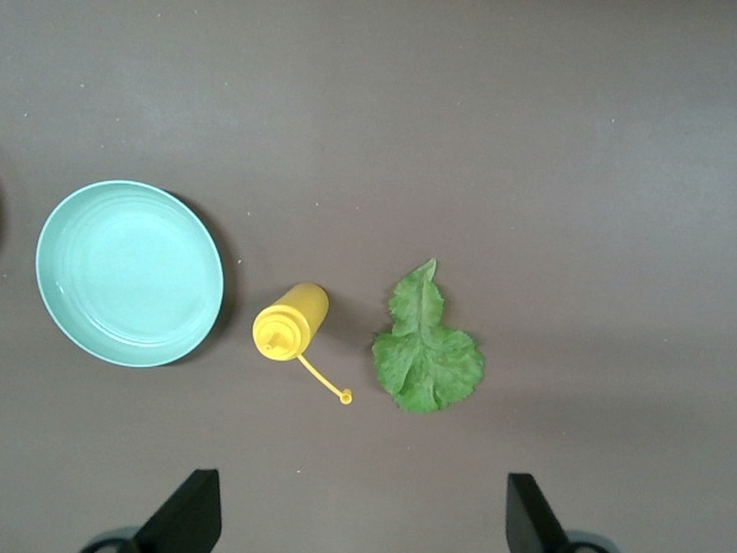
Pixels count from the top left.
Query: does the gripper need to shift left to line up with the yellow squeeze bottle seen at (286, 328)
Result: Yep.
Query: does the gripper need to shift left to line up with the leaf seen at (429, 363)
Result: Nope.
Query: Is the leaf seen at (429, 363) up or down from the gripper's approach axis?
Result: You'd move down.
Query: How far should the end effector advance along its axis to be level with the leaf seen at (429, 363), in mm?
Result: 373 millimetres in the pointing direction.
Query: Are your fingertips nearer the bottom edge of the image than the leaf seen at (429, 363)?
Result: Yep.
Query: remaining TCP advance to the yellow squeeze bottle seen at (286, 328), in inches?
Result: Close to 9.1 inches.
